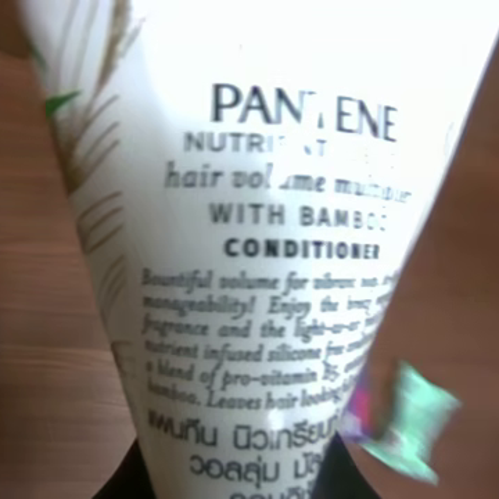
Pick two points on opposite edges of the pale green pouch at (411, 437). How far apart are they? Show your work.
Real size ≈ 12.3 cm
Edge pixels: (396, 470), (436, 387)
Apparent size = sqrt((436 - 396)^2 + (470 - 387)^2) = 92 px
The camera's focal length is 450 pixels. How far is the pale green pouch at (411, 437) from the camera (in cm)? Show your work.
Depth = focal length * real size / apparent size = 450 * 12.3 / 92 = 60.2 cm
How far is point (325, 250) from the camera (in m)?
0.071
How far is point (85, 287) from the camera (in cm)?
52.6
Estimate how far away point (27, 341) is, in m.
0.492
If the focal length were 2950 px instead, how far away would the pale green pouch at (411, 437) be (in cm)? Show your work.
Depth = focal length * real size / apparent size = 2950 * 12.3 / 92 = 394.4 cm
